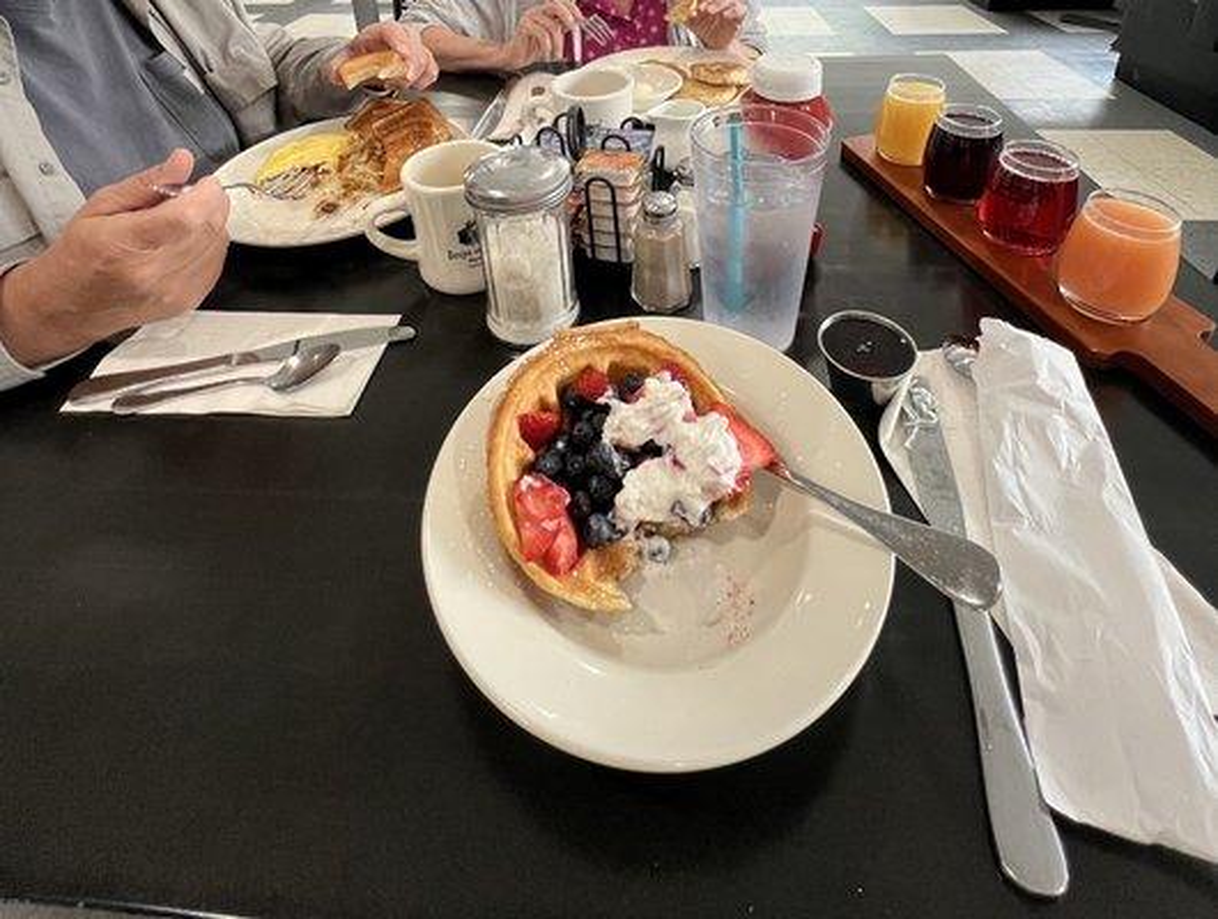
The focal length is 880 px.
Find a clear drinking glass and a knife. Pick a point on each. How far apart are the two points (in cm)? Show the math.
Clear drinking glass: pixel (757, 214), depth ≈ 51.8 cm
Knife: pixel (987, 685), depth ≈ 36.1 cm
Offset across the image ≈ 24.6 cm
Depth offset = 51.8 - 36.1 = 15.7 cm
Straight-line distance = sqrt(offset across the image^2 + depth offset^2) = sqrt(24.6^2 + 15.7^2) = 29.2 cm
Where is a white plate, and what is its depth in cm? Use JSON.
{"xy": [690, 609], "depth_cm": 40.2}
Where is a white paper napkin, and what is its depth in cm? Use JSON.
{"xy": [1083, 596], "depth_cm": 38.2}
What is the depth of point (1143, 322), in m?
0.52
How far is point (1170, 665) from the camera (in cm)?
35.4
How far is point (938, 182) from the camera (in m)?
0.64
